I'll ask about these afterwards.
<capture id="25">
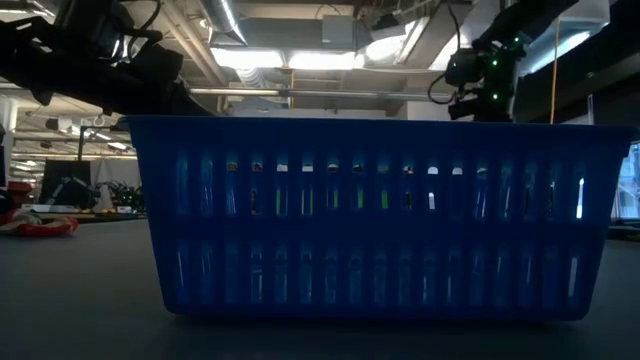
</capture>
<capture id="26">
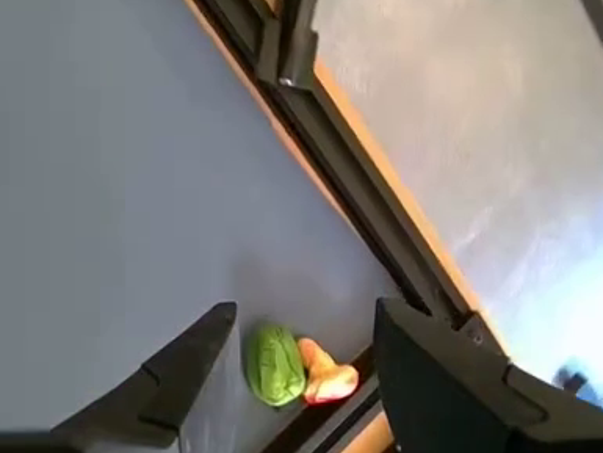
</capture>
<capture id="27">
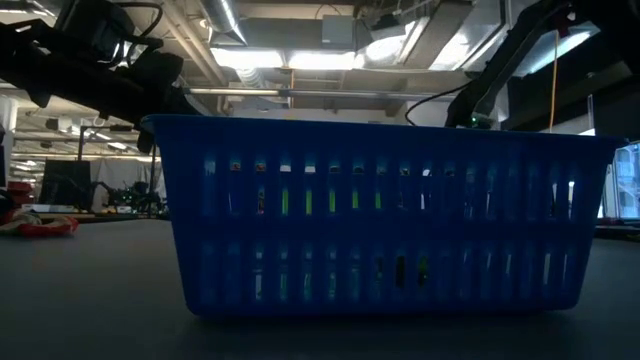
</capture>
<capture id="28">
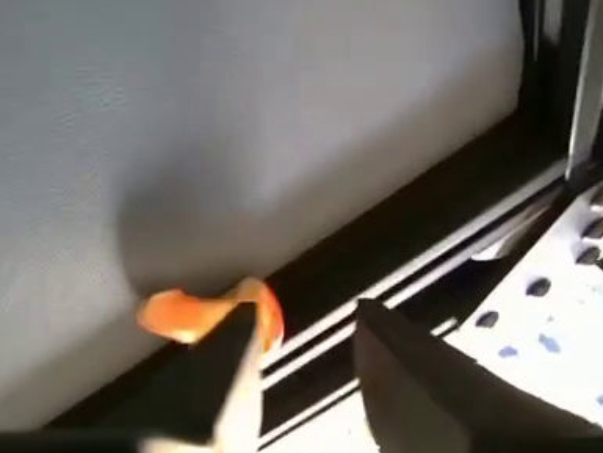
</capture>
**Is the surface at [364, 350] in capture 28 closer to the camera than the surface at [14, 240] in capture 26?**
yep

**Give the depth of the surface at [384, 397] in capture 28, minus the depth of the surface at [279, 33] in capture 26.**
-142 mm

